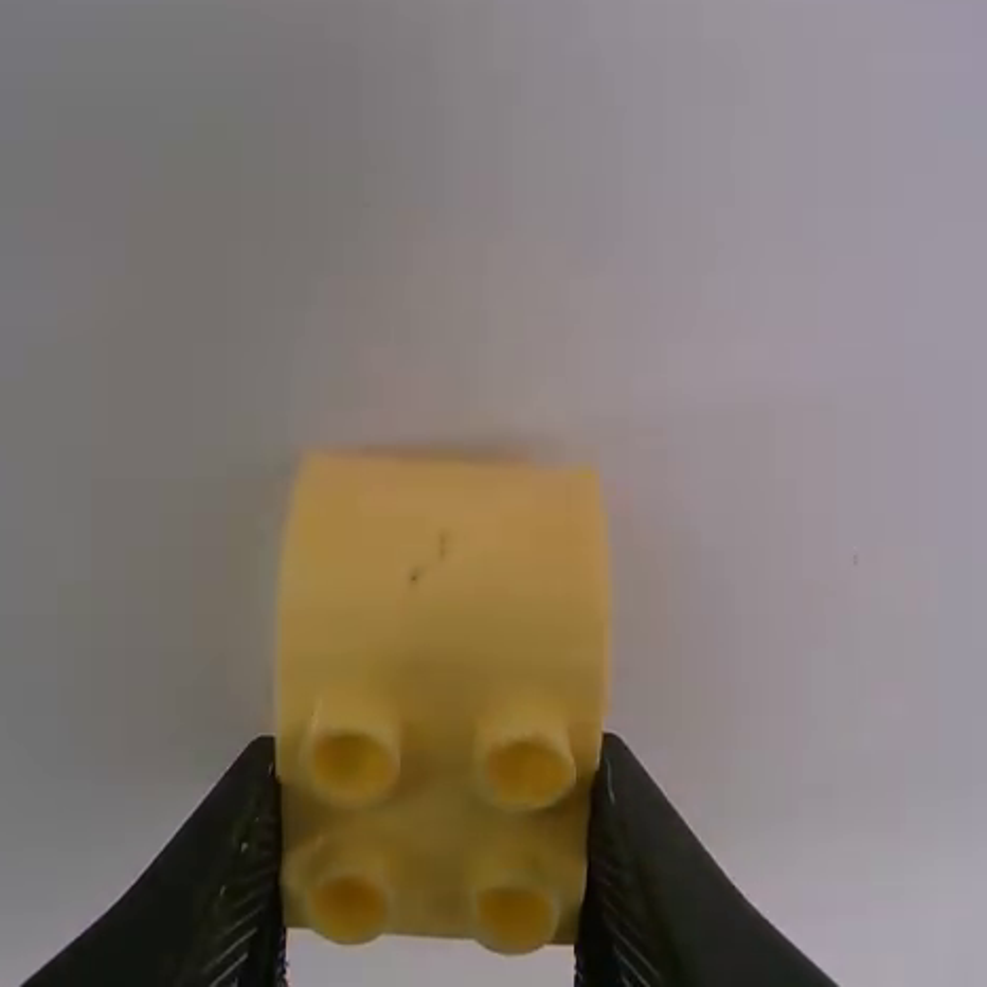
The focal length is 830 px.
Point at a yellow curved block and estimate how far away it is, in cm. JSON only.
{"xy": [441, 680], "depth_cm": 8.2}
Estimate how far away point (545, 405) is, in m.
0.10
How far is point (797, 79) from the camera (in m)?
0.09
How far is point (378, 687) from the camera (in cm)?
8.2
